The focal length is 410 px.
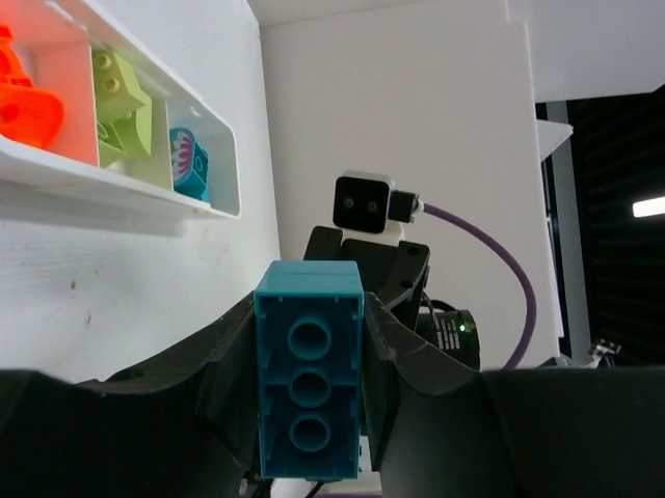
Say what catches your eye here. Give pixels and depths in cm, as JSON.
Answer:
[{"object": "teal lego", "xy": [310, 384], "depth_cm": 12.2}]

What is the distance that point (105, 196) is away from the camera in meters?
0.262

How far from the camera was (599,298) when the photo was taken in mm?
3310

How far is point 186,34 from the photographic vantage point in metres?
0.467

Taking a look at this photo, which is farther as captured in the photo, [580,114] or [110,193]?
[580,114]

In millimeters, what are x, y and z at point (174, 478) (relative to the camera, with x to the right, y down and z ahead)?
(-25, 36, 64)

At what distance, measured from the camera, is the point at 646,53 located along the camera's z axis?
3.543ft

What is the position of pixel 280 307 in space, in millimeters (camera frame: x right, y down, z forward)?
(-16, 15, 118)

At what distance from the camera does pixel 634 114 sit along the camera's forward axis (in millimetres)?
2762

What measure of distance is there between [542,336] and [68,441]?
2.964 ft

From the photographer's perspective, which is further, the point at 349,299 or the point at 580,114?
the point at 580,114

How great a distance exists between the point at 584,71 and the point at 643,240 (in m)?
2.282

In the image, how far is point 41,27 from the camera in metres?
0.217

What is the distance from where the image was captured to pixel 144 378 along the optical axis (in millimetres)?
70

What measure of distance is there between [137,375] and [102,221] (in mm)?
264

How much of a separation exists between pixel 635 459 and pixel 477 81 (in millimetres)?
905

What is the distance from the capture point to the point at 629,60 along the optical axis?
111.2cm
